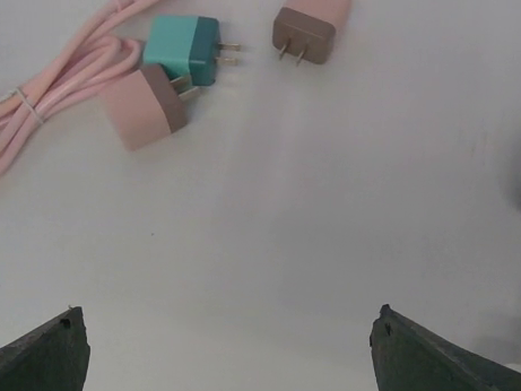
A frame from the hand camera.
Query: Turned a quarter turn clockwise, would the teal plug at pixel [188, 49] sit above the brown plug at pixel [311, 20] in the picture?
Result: yes
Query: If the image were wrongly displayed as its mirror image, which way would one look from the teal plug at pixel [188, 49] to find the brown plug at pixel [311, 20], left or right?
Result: left
